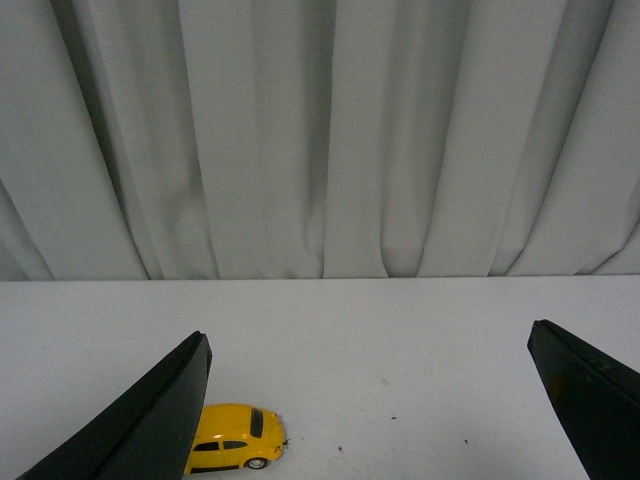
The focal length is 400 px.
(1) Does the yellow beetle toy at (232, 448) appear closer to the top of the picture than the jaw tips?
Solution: No.
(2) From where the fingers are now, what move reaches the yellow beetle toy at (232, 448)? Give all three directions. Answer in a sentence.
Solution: Expressed in the hand's own frame, the displacement to the yellow beetle toy at (232, 448) is 3.1 inches left, 9.1 inches down and 4.6 inches forward.
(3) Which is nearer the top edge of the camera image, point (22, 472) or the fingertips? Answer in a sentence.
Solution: The fingertips are closer to the top edge than point (22, 472).
